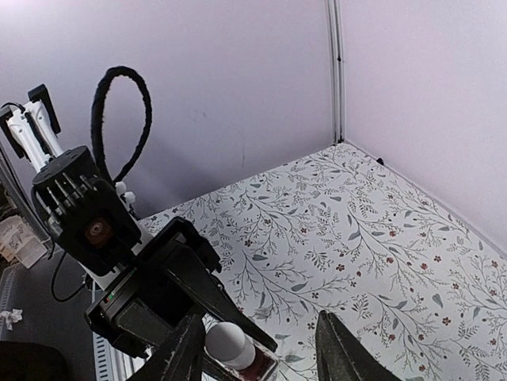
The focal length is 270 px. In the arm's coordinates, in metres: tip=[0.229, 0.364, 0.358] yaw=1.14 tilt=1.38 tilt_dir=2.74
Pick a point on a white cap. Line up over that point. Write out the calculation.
White cap: pixel (227, 344)
Spot straight below the gripper: (268, 353)
Error right in the picture: about -0.011 m
Error up in the picture: about -0.007 m, after correcting for the viewing angle (in raw pixels, the point is above the landing spot)
Picture right, in the arm's axes = (cos(yaw), sin(yaw)) = (cos(1.14), sin(1.14)) = (0.418, 0.909)
Picture up, in the arm's axes = (-sin(yaw), cos(yaw)) = (-0.909, 0.418)
Move = error right * picture right + error up * picture up = -0.011 * (0.418, 0.909) + (-0.007) * (-0.909, 0.418) = (0.002, -0.013) m
Target = tip + move = (0.229, 0.364) + (0.002, -0.013) = (0.231, 0.351) m
Distance to move = sqrt(0.002^2 + (-0.013)^2) = 0.013 m
Already lined up (within 0.02 m)? 0.013 < 0.02, so yes
